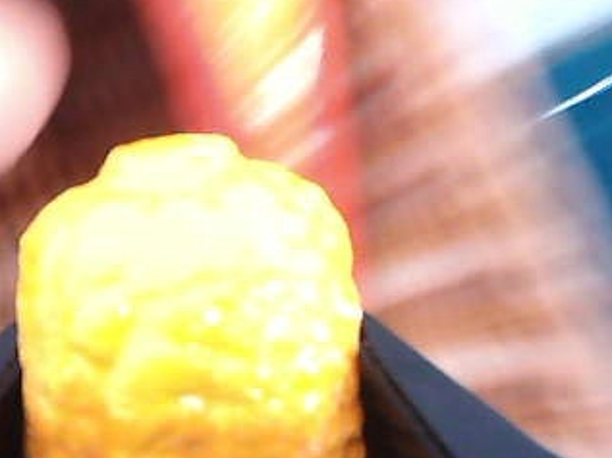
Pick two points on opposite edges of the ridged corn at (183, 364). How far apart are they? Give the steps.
Actual span ≈ 3.8 cm
Edges: (21, 371), (358, 357)
Span in the image = √((358 - 21)² + (371 - 357)²) = 337 px
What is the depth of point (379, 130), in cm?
18.0
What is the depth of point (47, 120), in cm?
20.7
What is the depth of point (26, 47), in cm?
17.9
